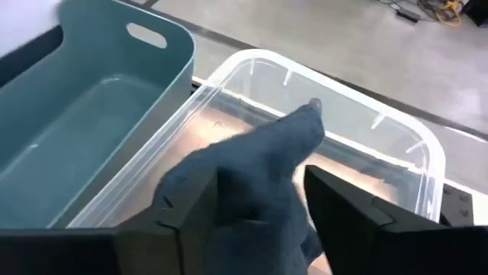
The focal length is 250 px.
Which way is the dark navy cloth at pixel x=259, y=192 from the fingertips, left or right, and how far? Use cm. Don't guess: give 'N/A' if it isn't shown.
Probably 0.4 centimetres to the left.

